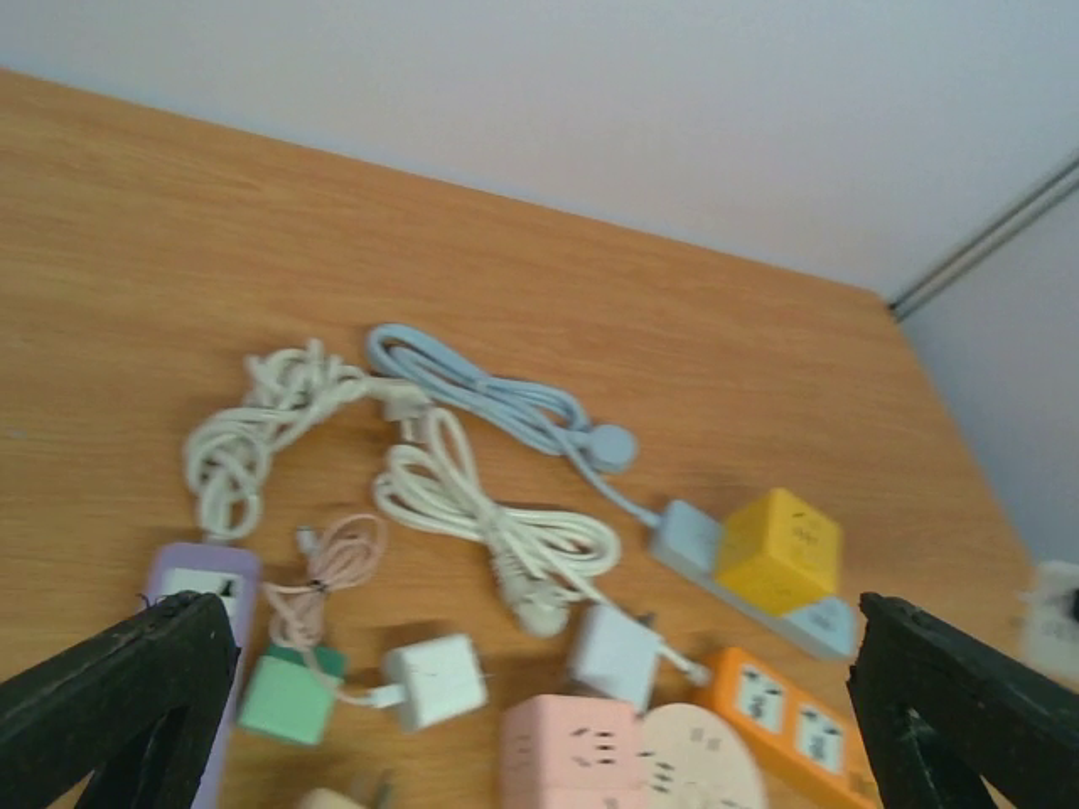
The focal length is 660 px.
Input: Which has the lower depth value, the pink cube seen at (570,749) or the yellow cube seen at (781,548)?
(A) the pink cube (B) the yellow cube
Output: (A) the pink cube
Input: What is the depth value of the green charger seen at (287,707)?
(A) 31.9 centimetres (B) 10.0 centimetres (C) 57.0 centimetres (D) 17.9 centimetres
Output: (A) 31.9 centimetres
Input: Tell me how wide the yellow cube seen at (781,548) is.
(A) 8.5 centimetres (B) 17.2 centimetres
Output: (A) 8.5 centimetres
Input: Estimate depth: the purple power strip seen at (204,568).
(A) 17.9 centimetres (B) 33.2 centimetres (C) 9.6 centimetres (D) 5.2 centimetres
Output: (B) 33.2 centimetres
